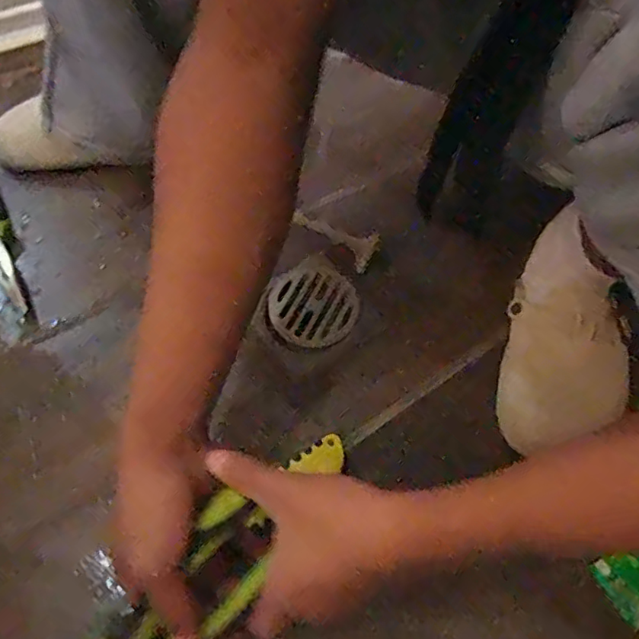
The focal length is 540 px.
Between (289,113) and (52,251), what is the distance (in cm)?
32.8

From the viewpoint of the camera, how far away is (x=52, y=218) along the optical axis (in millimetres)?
538

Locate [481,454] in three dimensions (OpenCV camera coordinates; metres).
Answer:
(0.134, 0.112, 0.449)

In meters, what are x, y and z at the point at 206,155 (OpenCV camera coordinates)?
(-0.064, -0.092, 0.298)

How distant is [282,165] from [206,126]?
0.048m

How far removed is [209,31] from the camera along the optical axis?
0.262 metres

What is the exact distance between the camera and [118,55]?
364 millimetres

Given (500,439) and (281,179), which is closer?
(281,179)

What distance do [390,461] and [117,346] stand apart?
0.855 ft

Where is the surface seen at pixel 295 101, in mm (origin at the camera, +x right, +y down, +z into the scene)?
(-13, -123, 299)

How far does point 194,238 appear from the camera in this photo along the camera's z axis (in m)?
0.313

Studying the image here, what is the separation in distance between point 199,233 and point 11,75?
53.8cm

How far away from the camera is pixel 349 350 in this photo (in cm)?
49.5

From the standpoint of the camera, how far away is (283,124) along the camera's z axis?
0.302 meters

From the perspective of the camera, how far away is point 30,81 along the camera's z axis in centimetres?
66.9

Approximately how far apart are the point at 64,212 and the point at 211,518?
0.377 metres

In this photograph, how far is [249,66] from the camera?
27.9 cm

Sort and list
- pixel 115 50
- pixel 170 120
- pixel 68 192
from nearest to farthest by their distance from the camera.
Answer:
1. pixel 170 120
2. pixel 115 50
3. pixel 68 192

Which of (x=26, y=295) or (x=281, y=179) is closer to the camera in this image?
(x=281, y=179)

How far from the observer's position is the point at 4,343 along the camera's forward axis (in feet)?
1.524

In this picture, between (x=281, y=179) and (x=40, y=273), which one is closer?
(x=281, y=179)

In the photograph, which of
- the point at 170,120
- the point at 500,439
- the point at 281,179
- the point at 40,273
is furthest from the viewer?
the point at 40,273
